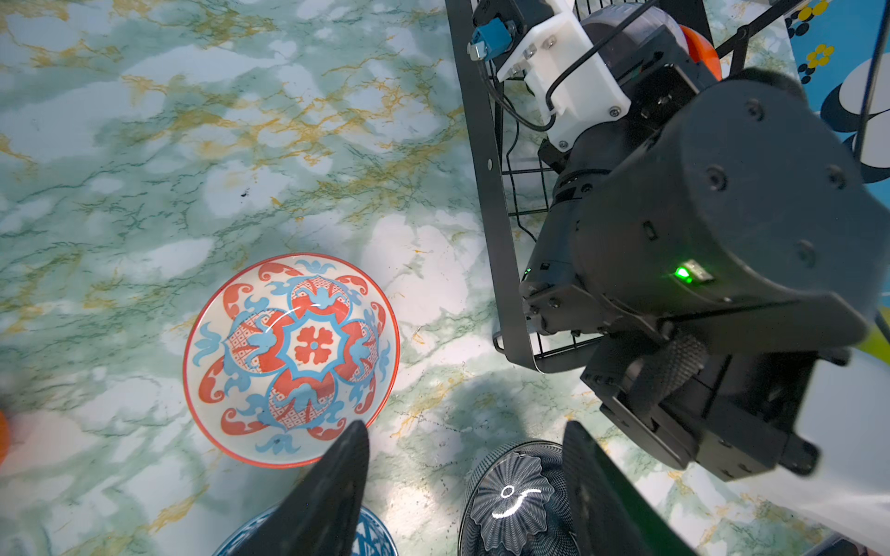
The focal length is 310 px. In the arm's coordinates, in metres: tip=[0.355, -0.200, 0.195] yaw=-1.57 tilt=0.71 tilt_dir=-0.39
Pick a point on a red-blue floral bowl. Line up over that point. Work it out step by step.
Red-blue floral bowl: pixel (291, 358)
Going straight down, the gripper lands at: (400, 374)
Error right in the picture ≈ -0.076 m
Error up in the picture ≈ 0.008 m
Picture right, in the arm's axes = (cos(yaw), sin(yaw)) = (cos(-1.57), sin(-1.57)) = (0.001, -1.000)
Picture up, in the arm's axes = (-sin(yaw), cos(yaw)) = (1.000, 0.001)
Move = error right × picture right + error up × picture up = -0.076 × (0.001, -1.000) + 0.008 × (1.000, 0.001) = (0.008, 0.076) m
New position = tip + move = (0.355, -0.200) + (0.008, 0.076) = (0.363, -0.124) m
Distance to move = √(0.008² + 0.076²) = 0.076 m
Lined up before the move (within 0.02 m)? 0.076 ≥ 0.02, so no
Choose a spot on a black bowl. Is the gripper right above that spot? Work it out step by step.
Black bowl: pixel (516, 500)
Going straight down, the gripper lands at: (400, 374)
Error right in the picture ≈ 0.109 m
Error up in the picture ≈ -0.109 m
Picture right, in the arm's axes = (cos(yaw), sin(yaw)) = (cos(-1.57), sin(-1.57)) = (0.001, -1.000)
Picture up, in the arm's axes = (-sin(yaw), cos(yaw)) = (1.000, 0.001)
Move = error right × picture right + error up × picture up = 0.109 × (0.001, -1.000) + (-0.109) × (1.000, 0.001) = (-0.109, -0.109) m
New position = tip + move = (0.355, -0.200) + (-0.109, -0.109) = (0.246, -0.309) m
Distance to move = √((-0.109)² + (-0.109)²) = 0.154 m
Lined up (within 0.02 m)? 0.154 ≥ 0.02, so no
